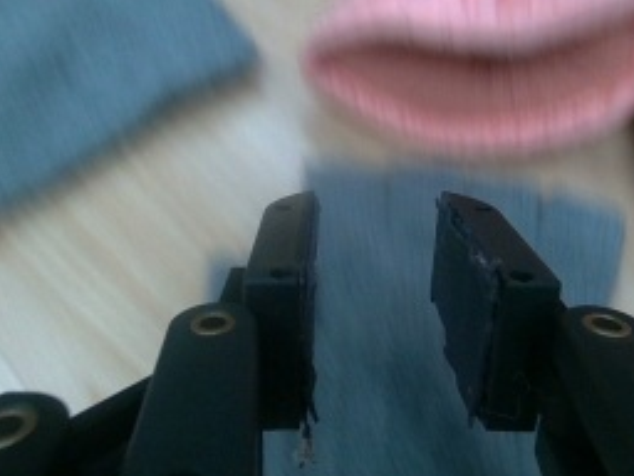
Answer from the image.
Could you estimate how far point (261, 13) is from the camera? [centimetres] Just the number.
19.8

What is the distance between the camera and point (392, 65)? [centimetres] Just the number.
15.7

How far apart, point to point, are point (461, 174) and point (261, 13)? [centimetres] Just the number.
9.7

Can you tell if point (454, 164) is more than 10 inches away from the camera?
nope

